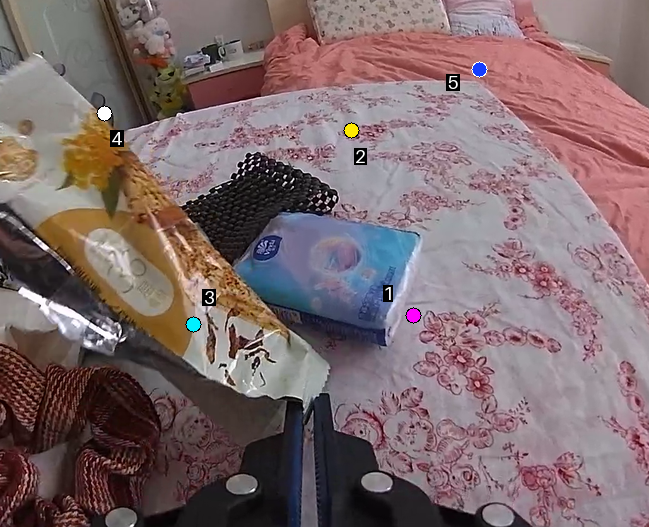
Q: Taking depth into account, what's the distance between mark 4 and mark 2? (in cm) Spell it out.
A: One hundred ninety-three centimetres.
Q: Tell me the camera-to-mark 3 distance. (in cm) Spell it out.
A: Eight centimetres.
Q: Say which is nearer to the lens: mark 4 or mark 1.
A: Mark 1.
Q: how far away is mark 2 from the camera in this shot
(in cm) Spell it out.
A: Thirty centimetres.
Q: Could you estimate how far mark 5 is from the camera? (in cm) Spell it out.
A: One hundred twenty-six centimetres.
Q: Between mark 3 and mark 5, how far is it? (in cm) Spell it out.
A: One hundred fifty-two centimetres.
